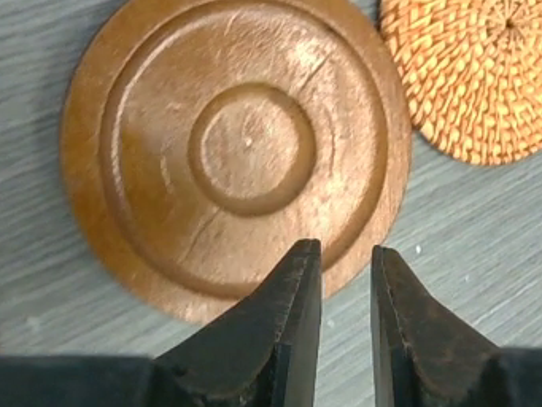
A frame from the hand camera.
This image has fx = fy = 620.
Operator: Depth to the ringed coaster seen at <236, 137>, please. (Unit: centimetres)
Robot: 19.0 cm.
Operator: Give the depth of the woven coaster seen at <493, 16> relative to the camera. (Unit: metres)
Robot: 0.218 m.
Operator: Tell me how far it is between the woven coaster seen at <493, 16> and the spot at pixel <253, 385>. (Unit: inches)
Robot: 7.8 in.
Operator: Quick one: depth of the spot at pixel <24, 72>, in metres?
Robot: 0.172 m.
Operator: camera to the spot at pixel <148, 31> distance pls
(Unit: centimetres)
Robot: 17.1 cm.
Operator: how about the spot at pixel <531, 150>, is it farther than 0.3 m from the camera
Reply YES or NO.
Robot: NO.
